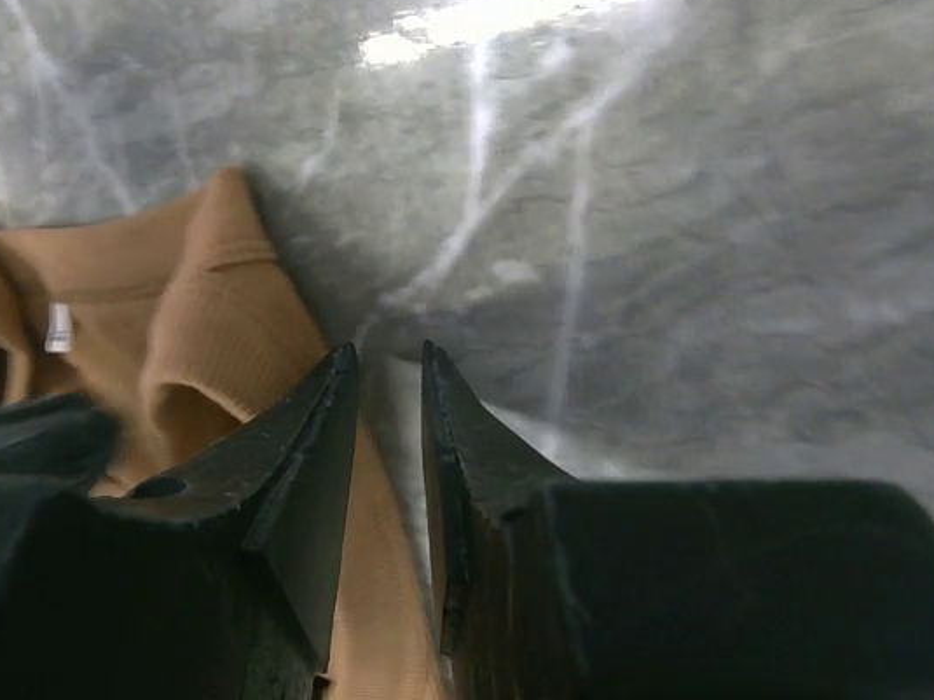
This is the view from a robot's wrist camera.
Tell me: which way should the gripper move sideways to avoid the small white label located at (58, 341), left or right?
Right
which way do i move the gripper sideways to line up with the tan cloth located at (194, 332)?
Left
